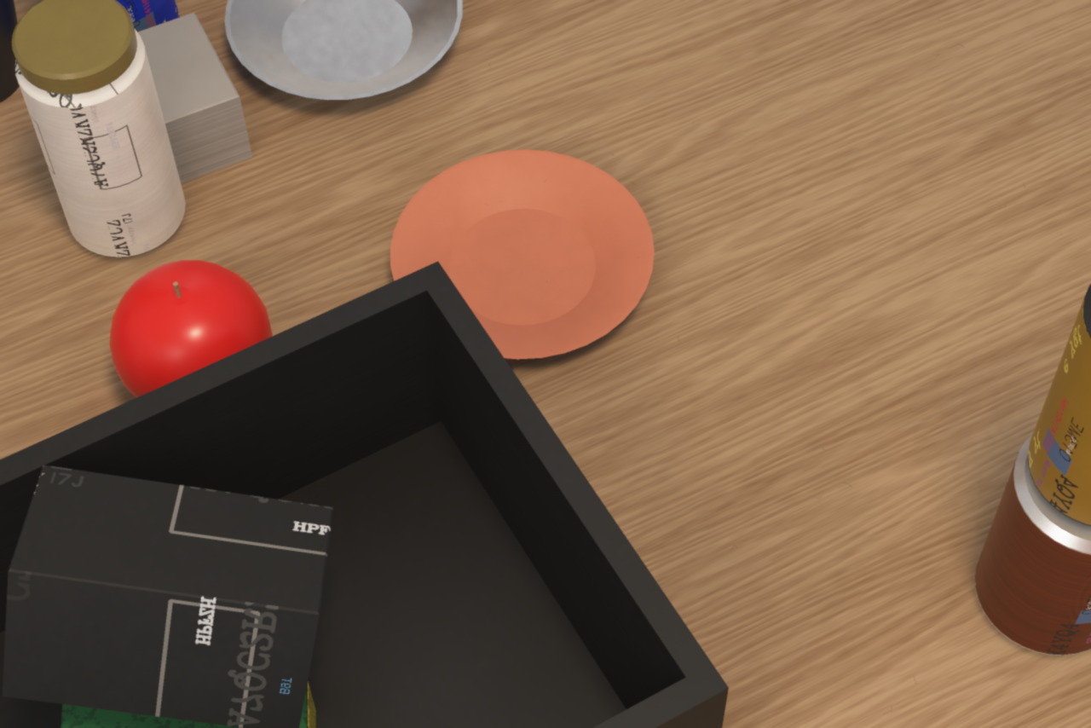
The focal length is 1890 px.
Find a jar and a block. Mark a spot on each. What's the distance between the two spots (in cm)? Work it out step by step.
Jar: pixel (99, 124), depth ≈ 98.0 cm
Block: pixel (195, 98), depth ≈ 107.1 cm
Offset across the image ≈ 4.2 cm
Depth offset = 107.1 - 98.0 = 9.1 cm
Total distance = sqrt(offset across the image^2 + depth offset^2) = sqrt(4.2^2 + 9.1^2) = 10.0 cm
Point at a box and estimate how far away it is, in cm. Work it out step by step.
Position in the image: (164, 600)
Edge pixels: (147, 714), (178, 485)
Span in pixels = sqrt((178 - 147)^2 + (714 - 485)^2) = 231 px
True span ≈ 10.2 cm
Depth = focal length * true span / span in pixels = 1890 * 10.2 / 231 = 83.5 cm
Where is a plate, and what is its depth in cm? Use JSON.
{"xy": [531, 247], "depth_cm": 107.2}
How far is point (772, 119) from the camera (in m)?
1.13
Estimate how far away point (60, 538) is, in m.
0.81
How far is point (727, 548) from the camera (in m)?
0.97
